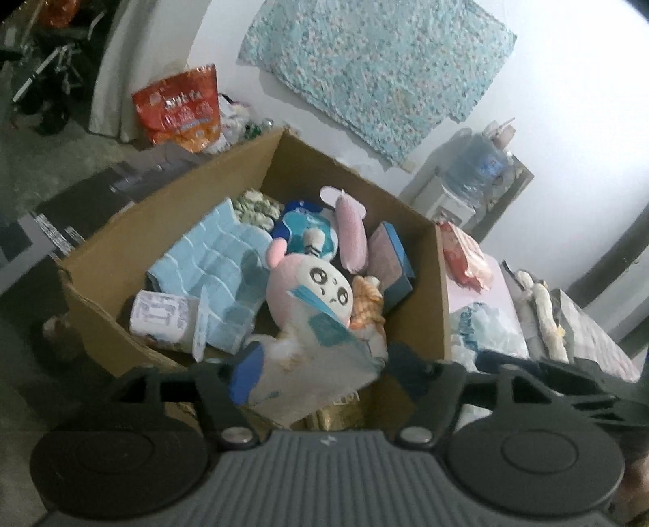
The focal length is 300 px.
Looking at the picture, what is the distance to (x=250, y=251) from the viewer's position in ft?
1.080

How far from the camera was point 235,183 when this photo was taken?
361 mm

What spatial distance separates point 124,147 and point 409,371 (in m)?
1.609

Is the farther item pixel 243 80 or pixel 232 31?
pixel 243 80

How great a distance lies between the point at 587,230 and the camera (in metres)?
1.685

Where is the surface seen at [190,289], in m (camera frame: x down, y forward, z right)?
(0.010, 0.275, -0.133)

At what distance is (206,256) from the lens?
0.304m

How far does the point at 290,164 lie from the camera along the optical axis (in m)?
0.452

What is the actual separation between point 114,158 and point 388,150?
1518 millimetres

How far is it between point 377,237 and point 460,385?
383 mm

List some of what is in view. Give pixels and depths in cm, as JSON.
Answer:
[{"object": "box", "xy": [122, 260], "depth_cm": 19.8}]

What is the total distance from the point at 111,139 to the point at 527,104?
2331 mm

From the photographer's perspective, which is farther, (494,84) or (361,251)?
(494,84)

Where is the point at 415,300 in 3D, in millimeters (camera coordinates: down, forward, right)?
(26, 361, 106)

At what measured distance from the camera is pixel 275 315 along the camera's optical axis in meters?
0.292

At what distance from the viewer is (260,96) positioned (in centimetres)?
161.9

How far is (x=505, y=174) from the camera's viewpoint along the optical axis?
1511 mm

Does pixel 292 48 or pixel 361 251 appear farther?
pixel 292 48
